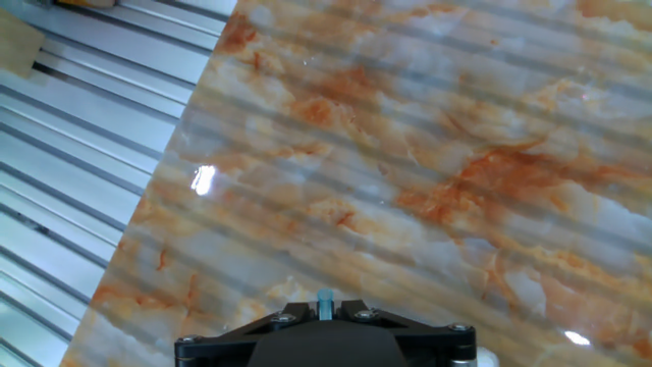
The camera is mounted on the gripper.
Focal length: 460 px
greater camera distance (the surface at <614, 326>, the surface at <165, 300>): the surface at <165, 300>
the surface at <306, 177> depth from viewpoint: 43.1 cm
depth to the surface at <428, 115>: 41.5 cm
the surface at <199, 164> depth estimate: 46.2 cm
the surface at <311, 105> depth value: 44.4 cm
